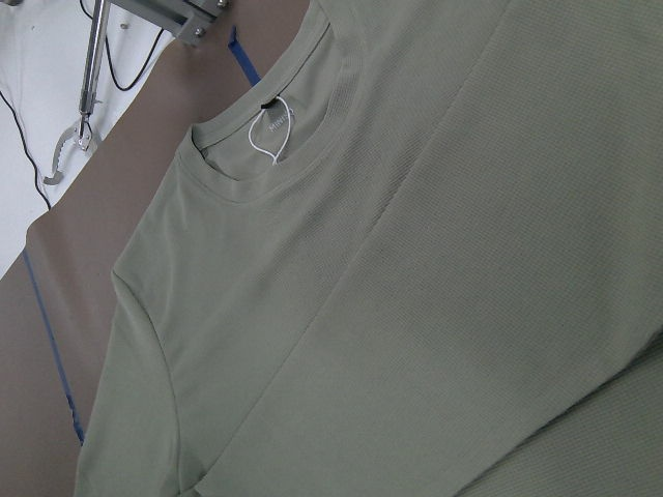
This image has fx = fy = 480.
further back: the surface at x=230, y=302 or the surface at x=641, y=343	surface at x=230, y=302
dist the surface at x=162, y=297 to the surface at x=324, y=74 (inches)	10.1
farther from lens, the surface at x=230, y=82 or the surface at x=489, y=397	surface at x=230, y=82
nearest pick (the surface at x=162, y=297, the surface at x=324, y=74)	surface at x=324, y=74
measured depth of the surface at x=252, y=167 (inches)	15.7
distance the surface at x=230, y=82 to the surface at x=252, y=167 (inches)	3.2
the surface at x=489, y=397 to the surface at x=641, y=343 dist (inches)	3.4
